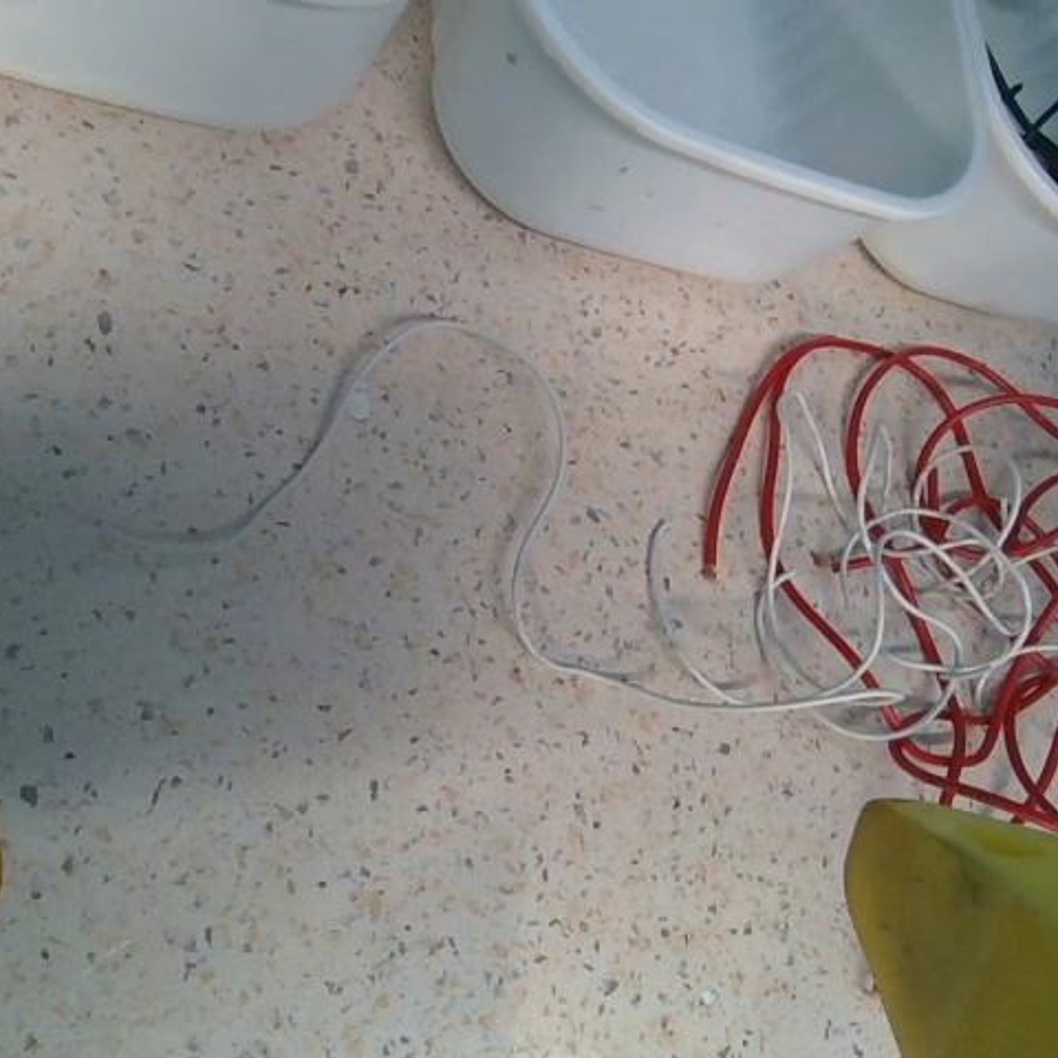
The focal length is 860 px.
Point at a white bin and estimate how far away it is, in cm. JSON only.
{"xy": [547, 98], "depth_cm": 20.2}
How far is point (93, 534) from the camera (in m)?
0.187
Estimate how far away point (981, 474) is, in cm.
31.3
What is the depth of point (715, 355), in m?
0.274
